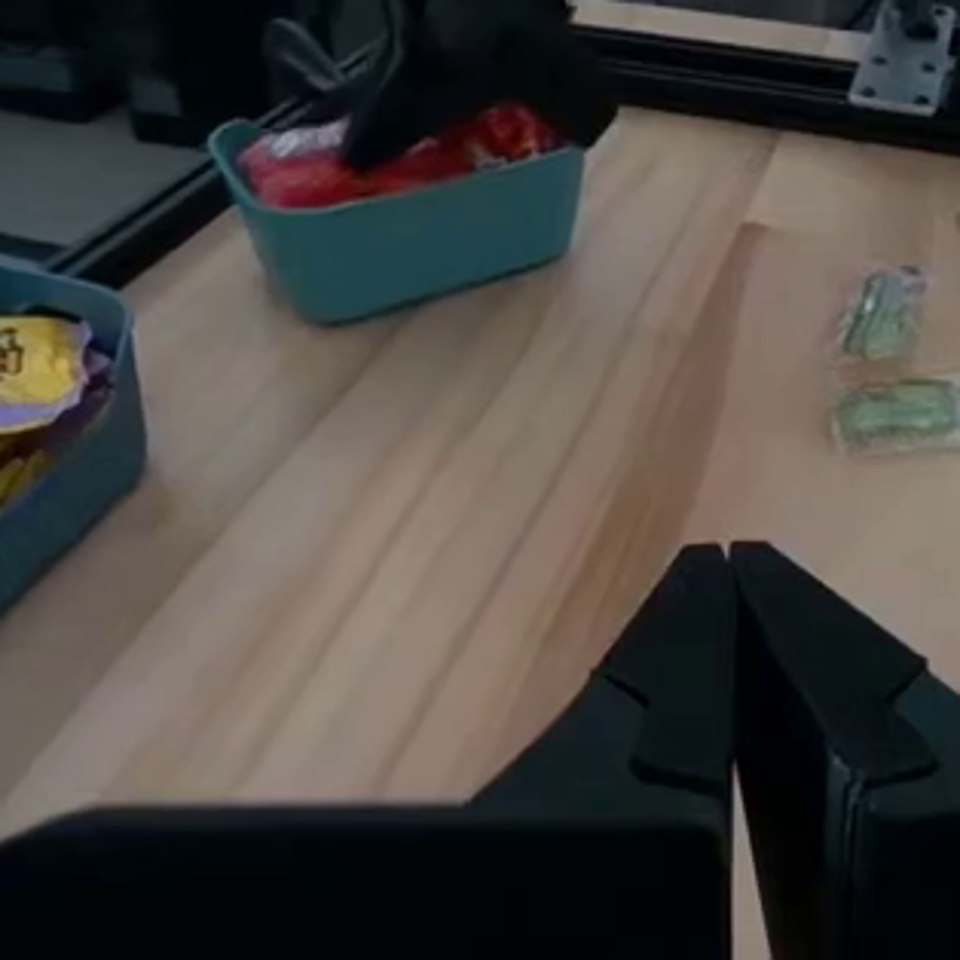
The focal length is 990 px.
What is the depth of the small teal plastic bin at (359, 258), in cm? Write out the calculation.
Actual size ≈ 13.8 cm
Edges: (245, 218), (565, 245)
Size in pixels = sqrt((565 - 245)^2 + (245 - 218)^2) = 321 px
Depth = focal length * actual size / size in pixels = 990 * 13.8 / 321 = 42.6 cm
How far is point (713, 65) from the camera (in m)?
0.62
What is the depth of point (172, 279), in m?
0.45
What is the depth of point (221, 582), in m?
0.31
